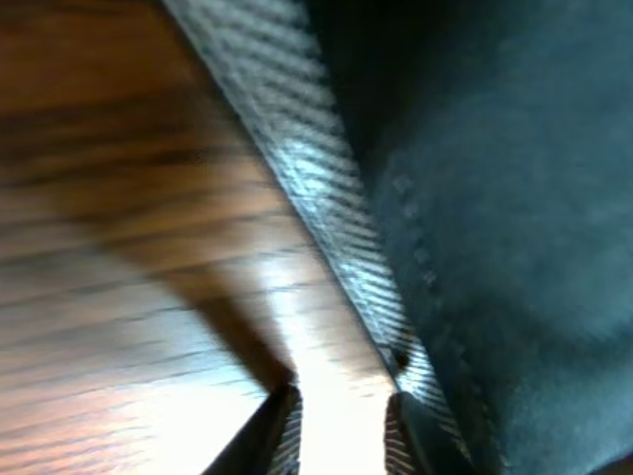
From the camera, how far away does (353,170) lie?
0.057m

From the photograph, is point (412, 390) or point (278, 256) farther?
point (412, 390)

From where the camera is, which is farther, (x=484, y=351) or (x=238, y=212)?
(x=484, y=351)

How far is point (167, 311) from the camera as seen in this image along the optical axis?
0.070m

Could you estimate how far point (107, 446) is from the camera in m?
0.094

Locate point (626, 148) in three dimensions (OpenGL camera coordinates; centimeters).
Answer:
(4.4, 1.3, -6.4)

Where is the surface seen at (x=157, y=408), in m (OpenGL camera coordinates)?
(-0.029, -0.032, -0.088)

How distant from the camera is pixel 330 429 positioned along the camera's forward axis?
0.115 m

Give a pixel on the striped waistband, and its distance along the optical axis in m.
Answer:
(315, 199), 0.060 m

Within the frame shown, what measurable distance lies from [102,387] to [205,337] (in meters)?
0.020

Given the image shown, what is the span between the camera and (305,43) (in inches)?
1.81

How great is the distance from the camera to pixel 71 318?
0.066 metres

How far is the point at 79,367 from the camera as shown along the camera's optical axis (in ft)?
0.244

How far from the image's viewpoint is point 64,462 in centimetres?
9.5

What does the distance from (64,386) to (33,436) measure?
17 millimetres

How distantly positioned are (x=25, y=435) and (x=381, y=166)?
0.078 m
